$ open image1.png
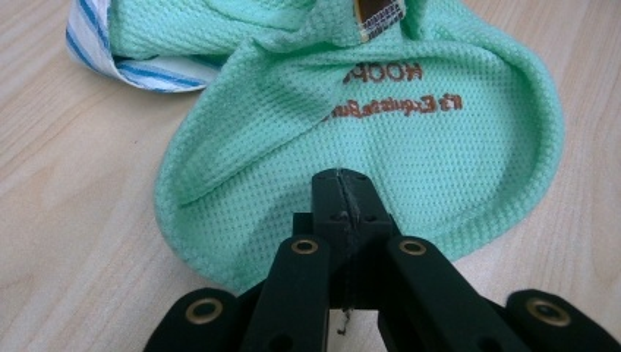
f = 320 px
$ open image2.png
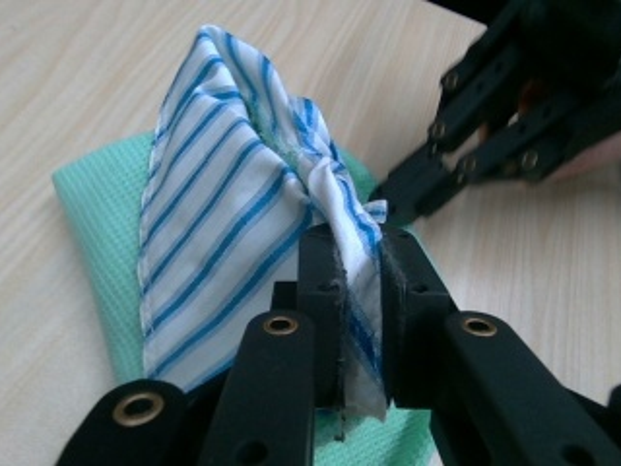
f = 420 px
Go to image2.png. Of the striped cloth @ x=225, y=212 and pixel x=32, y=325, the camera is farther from pixel x=32, y=325.
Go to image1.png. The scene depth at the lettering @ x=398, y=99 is 12 cm.
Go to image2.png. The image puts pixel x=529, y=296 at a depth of 21 cm.
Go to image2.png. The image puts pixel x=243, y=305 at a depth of 13 cm.
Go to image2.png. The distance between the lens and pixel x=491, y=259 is 22 cm.
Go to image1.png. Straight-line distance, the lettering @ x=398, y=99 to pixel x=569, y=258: 9 cm.
